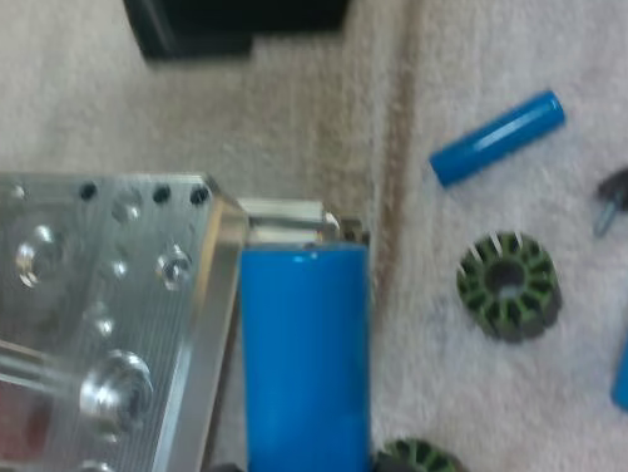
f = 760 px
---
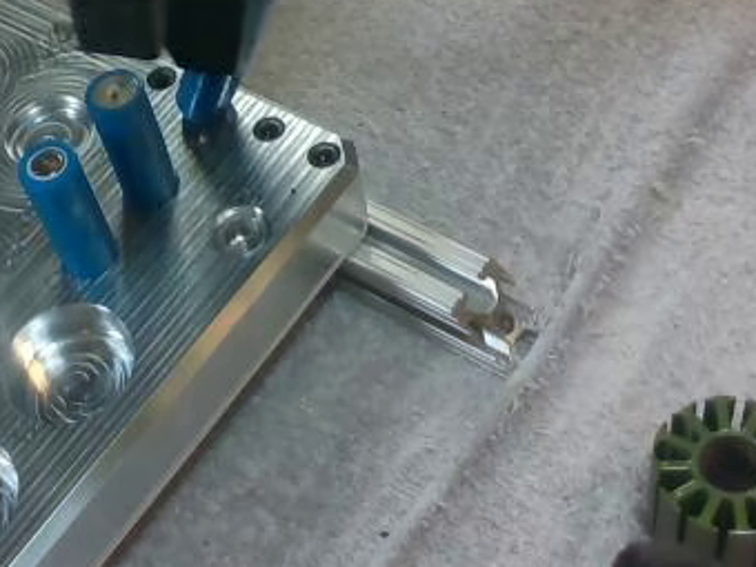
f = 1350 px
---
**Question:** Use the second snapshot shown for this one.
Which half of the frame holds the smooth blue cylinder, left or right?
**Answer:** Left.

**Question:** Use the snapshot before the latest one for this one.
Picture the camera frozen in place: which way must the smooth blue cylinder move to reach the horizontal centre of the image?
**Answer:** Left.

